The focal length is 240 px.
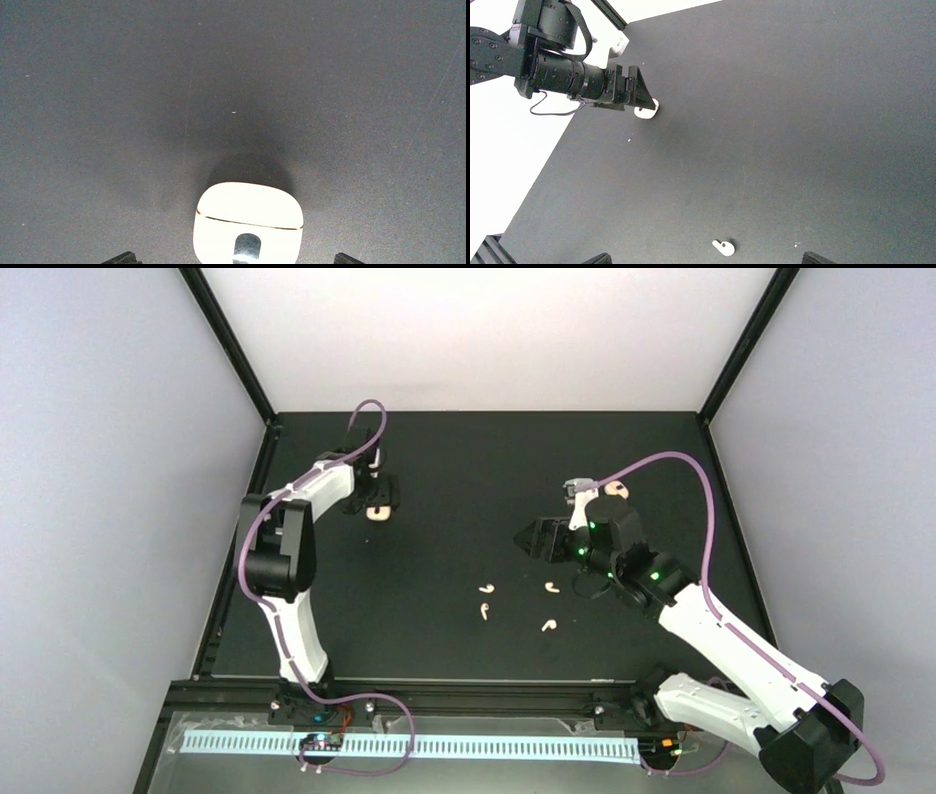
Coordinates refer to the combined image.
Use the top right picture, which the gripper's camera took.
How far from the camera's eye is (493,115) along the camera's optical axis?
23.00 inches

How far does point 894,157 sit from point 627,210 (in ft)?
1.290

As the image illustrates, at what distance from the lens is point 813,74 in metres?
0.362

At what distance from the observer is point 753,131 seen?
0.367m

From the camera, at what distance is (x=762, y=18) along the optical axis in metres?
0.479

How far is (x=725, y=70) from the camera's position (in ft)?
1.504

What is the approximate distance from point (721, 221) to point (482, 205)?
631 mm

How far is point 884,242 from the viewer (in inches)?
9.31

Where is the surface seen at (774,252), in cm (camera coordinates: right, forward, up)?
(8.7, 27.9, -14.1)

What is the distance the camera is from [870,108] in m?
0.300

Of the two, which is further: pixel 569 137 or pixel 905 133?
pixel 569 137

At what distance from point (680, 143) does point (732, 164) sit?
0.366 ft

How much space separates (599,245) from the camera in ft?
1.342

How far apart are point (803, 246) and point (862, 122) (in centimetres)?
16.9

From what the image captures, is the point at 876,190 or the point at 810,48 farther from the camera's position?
the point at 810,48

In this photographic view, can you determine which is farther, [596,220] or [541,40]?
[596,220]

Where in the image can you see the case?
(647,113)

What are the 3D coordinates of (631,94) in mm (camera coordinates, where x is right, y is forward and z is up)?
(-119, 409, 66)
